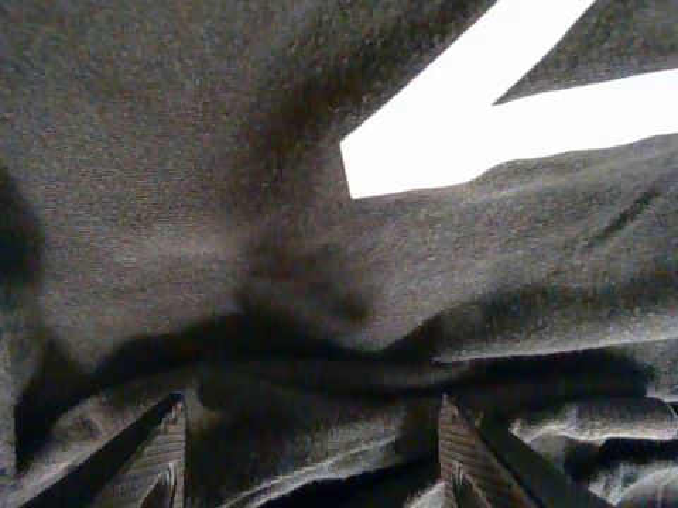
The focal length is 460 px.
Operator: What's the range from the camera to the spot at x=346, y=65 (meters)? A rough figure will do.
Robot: approx. 0.07 meters
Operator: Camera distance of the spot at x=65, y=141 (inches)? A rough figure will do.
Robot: approx. 3 inches
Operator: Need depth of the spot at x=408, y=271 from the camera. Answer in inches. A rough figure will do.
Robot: approx. 4 inches
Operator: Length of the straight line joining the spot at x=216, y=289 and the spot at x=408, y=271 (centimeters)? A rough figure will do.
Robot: approx. 4 centimeters
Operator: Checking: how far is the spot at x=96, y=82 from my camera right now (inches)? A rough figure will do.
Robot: approx. 3 inches
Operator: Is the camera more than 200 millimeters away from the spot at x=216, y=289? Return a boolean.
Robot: false
